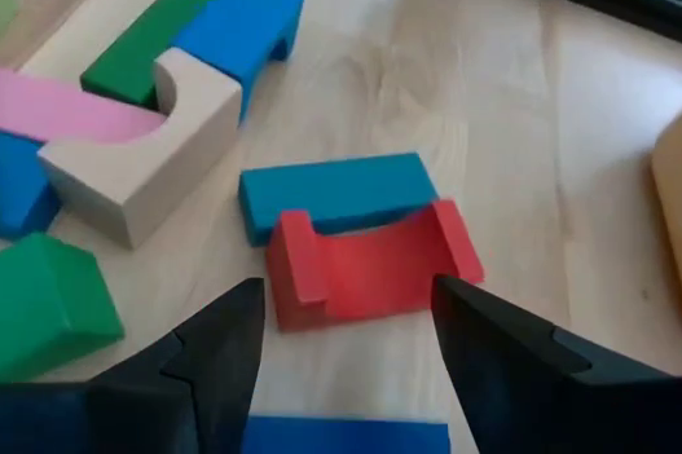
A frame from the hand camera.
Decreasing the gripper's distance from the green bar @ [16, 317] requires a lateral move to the left.
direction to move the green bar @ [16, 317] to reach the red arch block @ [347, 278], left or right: right
